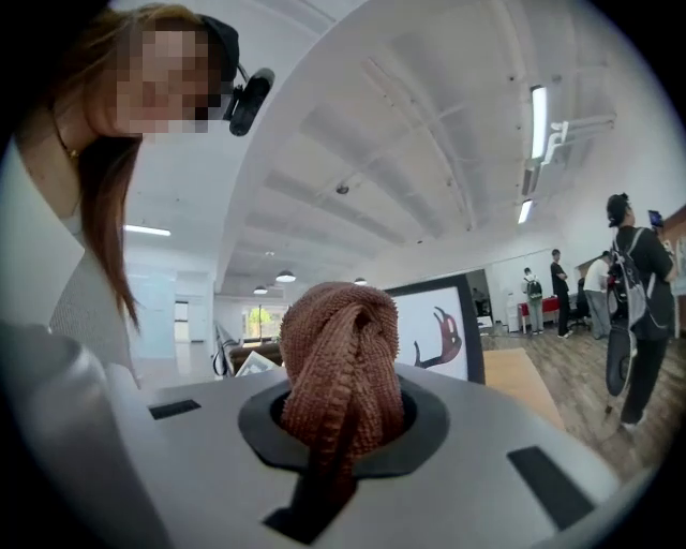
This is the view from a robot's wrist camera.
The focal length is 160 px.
- Estimate the distance from the camera to pixel (243, 332). Give it in centimeters.
- Approximately 736 centimeters.
- Determine whether pixel (277, 260) is positioned farther from the camera than pixel (287, 296). (yes/no)
- No.
- Work out which of pixel (242, 165) and pixel (452, 222) is closer to the camera.
- Pixel (242, 165) is the nearer one.
- How far does the camera sit from pixel (336, 233) in centimeters?
- It's roughly 529 centimeters from the lens.
- Depth estimate for pixel (382, 132), please. Give it in centimeters.
- 195 centimeters from the camera.
- Any idea how far pixel (243, 332) is from pixel (277, 260) in centimeters?
- My estimate is 438 centimeters.
